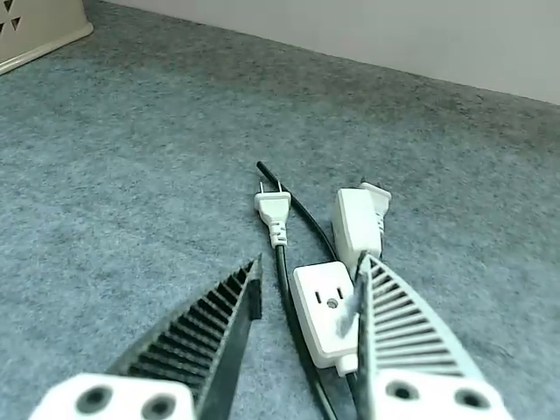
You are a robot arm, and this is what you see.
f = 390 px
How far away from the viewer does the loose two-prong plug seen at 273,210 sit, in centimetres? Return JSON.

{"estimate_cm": 23.9}

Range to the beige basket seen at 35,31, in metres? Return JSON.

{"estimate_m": 0.354}

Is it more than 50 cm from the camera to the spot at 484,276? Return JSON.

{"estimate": false}

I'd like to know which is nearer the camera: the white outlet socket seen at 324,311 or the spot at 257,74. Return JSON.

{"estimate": "white outlet socket seen at 324,311"}

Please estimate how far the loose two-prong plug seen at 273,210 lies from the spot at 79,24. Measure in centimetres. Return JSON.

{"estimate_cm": 30.7}

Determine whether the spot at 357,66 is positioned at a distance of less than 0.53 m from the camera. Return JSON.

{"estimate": true}

